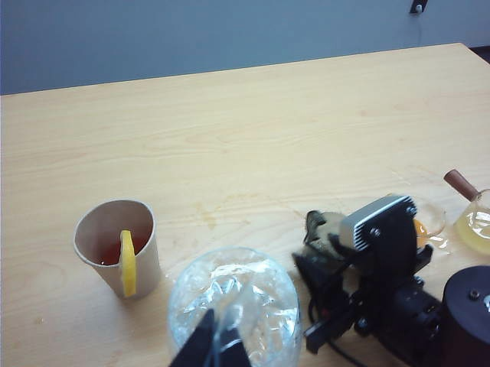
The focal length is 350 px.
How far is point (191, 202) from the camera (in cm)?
46.8
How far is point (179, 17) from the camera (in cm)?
143.0
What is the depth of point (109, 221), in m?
0.361
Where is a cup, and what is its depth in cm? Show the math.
Position in the image: (97, 231)
Endpoints: (110, 201), (121, 296)
Apparent size = √((121 − 110)² + (296 − 201)²) = 96 px
Actual size ≈ 10.4 cm
Distance from the camera = focal length × actual size / apparent size = 350 × 10.4 / 96 = 37.9 cm
